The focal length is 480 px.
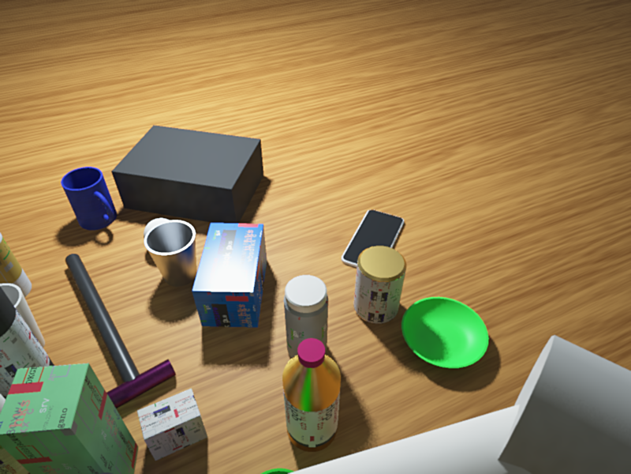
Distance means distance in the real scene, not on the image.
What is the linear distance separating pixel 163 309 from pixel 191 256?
9.9cm

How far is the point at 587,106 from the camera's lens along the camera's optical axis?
4.248 ft

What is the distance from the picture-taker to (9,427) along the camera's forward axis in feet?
1.457

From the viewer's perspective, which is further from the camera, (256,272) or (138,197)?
(138,197)

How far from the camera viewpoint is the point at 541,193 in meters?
1.023

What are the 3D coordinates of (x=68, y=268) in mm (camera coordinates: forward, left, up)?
(847, 434, -55)

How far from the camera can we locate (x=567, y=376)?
0.188 metres

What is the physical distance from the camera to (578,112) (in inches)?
50.01

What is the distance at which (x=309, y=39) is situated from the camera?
1624 millimetres

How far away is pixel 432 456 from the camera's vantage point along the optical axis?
20.5 centimetres

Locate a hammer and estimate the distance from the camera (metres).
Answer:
[115,342], 0.721 metres

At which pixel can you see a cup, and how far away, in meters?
(171, 241), 0.840 meters

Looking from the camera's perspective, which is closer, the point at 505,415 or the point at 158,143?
the point at 505,415

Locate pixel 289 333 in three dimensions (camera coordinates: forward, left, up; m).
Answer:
(0.683, 0.036, -0.137)

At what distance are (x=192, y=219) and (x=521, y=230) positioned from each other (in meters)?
0.648

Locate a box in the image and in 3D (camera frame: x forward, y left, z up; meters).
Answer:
[231,276], at (0.734, 0.128, -0.059)

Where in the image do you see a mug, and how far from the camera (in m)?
[89, 198], 0.889 m

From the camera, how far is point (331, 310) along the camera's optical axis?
798 millimetres

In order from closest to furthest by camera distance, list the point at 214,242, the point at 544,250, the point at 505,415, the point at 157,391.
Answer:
the point at 505,415, the point at 157,391, the point at 214,242, the point at 544,250

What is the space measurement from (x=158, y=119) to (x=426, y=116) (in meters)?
0.694

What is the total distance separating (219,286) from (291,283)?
127mm
